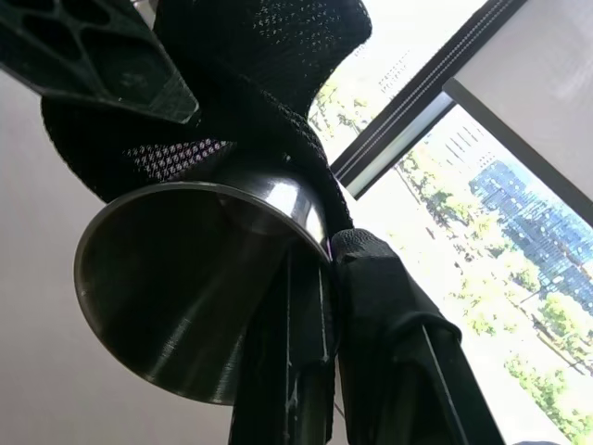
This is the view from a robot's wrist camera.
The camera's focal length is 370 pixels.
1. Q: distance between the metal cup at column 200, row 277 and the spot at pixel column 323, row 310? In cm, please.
Around 6.2 cm.
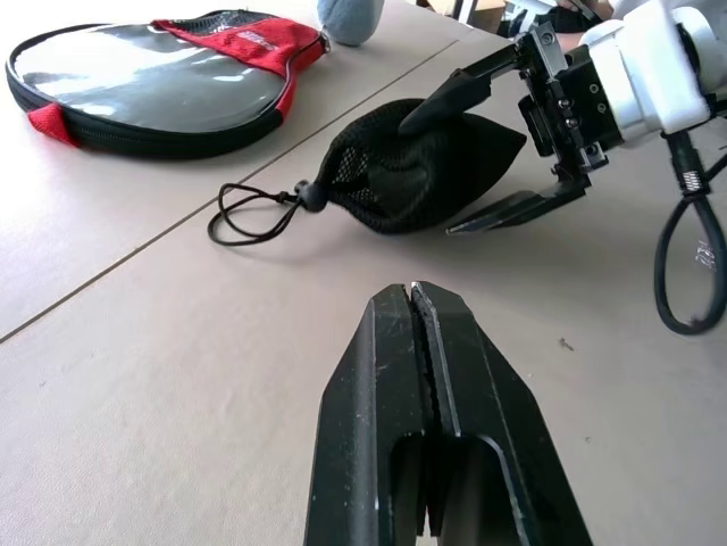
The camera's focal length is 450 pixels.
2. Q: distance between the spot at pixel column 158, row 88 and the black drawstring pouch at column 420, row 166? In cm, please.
Around 19.0 cm.
